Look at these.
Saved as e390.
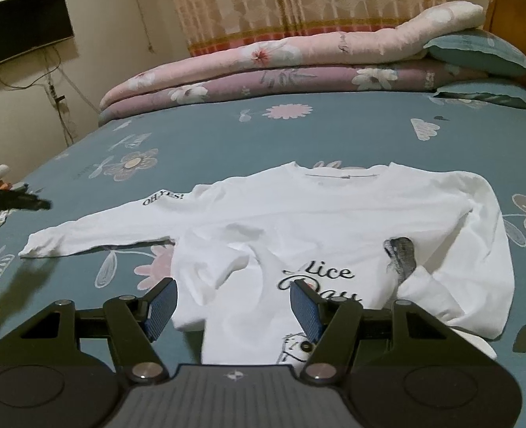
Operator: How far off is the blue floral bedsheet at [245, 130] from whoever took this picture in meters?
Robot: 0.766 m
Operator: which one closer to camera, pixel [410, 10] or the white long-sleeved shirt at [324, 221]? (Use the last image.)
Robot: the white long-sleeved shirt at [324, 221]
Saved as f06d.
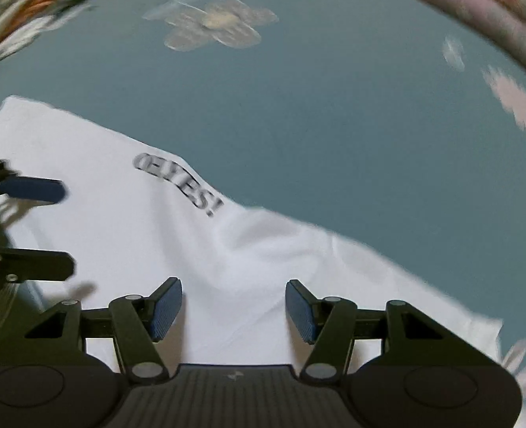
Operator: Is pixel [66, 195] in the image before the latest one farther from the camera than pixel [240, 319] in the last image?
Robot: yes
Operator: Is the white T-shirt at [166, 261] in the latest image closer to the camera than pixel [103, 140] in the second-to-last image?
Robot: yes
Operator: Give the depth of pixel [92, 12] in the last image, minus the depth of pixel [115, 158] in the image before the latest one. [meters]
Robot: -0.370 m
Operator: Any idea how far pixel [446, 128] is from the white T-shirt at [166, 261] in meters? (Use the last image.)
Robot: 0.288 m
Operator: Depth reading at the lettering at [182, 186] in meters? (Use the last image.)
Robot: 0.210 m
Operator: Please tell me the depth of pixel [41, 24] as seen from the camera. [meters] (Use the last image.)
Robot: 0.466 m
